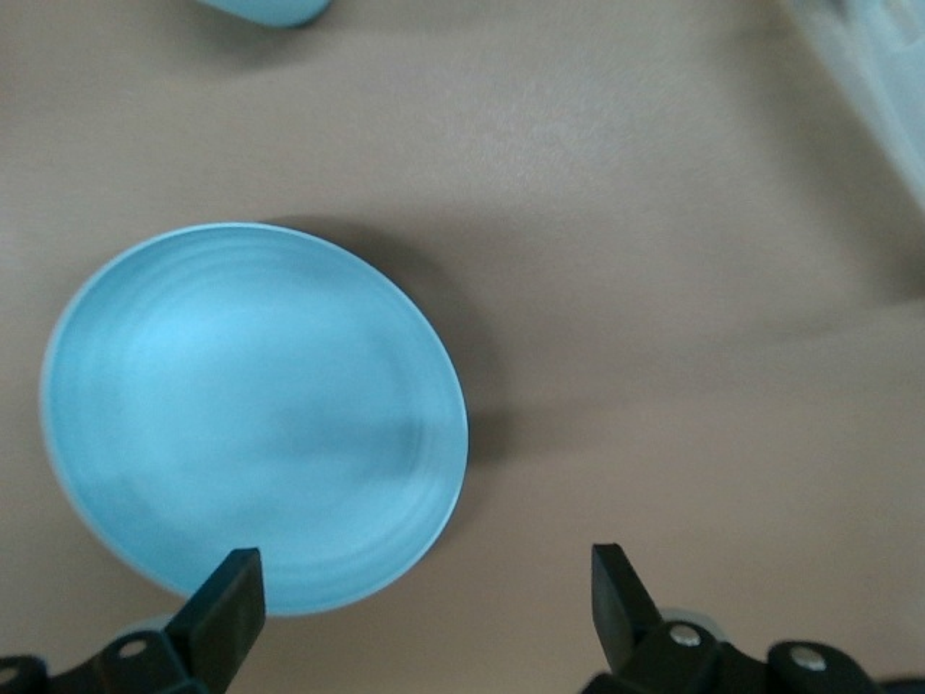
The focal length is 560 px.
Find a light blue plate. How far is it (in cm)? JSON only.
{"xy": [249, 391], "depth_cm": 27.8}
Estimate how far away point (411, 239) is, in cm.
26.1
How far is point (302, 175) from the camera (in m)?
0.253
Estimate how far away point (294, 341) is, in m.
0.272
